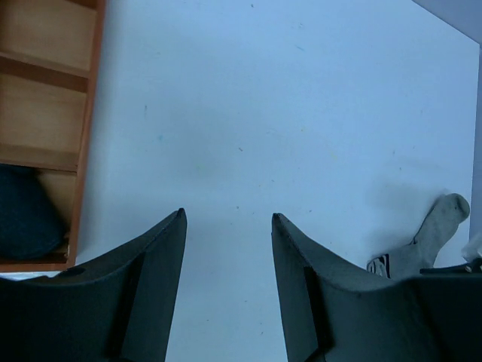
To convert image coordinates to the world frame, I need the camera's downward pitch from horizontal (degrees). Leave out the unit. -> 62
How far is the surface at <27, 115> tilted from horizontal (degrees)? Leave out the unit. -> 1
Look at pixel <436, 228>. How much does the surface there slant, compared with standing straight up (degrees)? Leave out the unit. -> 83
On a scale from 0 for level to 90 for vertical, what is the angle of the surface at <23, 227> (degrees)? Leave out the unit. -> 6
